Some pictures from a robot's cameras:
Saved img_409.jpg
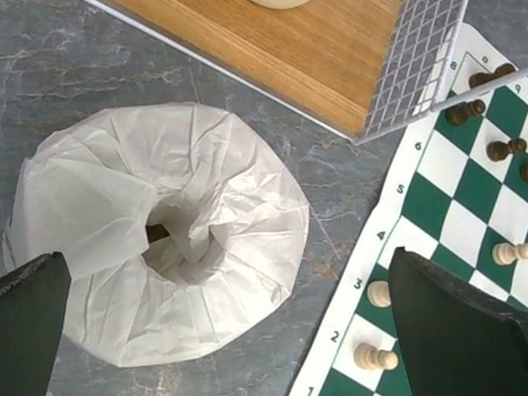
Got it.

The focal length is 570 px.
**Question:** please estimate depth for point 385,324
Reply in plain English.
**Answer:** The depth at point 385,324 is 37.5 cm.

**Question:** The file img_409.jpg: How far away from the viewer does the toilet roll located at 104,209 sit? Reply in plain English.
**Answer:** The toilet roll located at 104,209 lies at roughly 19.8 cm from the camera.

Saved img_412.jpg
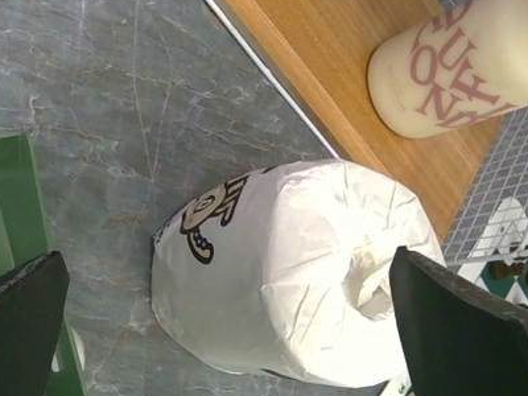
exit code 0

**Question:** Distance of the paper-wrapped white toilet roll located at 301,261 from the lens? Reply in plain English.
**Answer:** The camera sees the paper-wrapped white toilet roll located at 301,261 at a depth of 22.9 cm.

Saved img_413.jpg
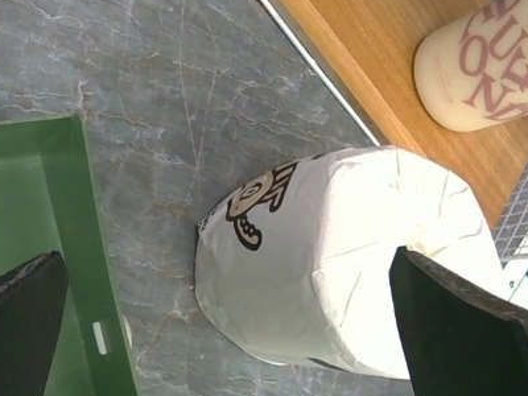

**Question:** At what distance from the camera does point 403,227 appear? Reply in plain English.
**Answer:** From the lens, point 403,227 is about 24.2 cm away.

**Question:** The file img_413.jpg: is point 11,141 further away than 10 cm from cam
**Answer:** Yes.

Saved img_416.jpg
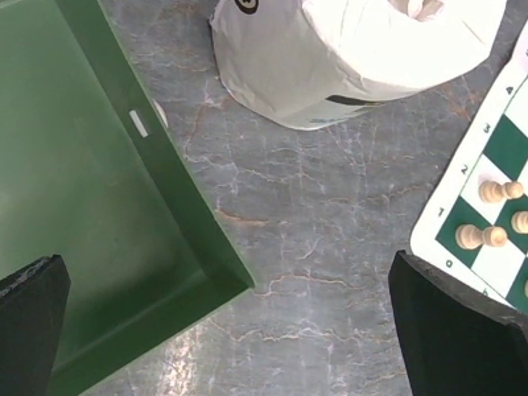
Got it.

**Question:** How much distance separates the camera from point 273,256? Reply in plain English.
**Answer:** In this image, the depth of point 273,256 is roughly 33.6 cm.

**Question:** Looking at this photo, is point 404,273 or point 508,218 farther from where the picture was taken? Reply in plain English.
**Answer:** Comparing point 404,273 with point 508,218, the object at greater depth is point 508,218.

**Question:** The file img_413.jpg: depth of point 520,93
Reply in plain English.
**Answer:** Measured from the camera, point 520,93 is 35.5 cm away.

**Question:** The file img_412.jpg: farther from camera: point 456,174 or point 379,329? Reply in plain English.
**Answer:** Depth comparison of point 456,174 and point 379,329: the farther is point 456,174.

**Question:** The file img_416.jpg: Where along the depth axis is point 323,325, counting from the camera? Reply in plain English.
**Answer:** The camera is separated from point 323,325 by 34.7 cm.

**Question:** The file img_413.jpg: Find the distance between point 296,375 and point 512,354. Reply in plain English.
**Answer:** Measured in 3D, the distance from point 296,375 to point 512,354 is 25.8 cm.

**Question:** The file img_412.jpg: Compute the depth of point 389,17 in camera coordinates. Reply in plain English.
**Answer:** Seen from the camera, point 389,17 lies at a depth of 44.6 cm.

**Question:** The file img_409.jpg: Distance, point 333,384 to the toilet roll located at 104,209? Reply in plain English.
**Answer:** The vector from point 333,384 to the toilet roll located at 104,209 has a length of 21.4 cm.

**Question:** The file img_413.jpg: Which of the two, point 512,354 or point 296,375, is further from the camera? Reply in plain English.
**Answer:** Seen from the camera, of point 512,354 and point 296,375 the further one is point 296,375.

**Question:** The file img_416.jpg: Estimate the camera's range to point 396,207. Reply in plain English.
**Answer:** Point 396,207 appears at a camera distance of 37.5 cm.

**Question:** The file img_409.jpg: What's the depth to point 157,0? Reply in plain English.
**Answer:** The picture puts point 157,0 at a depth of 32.4 cm.

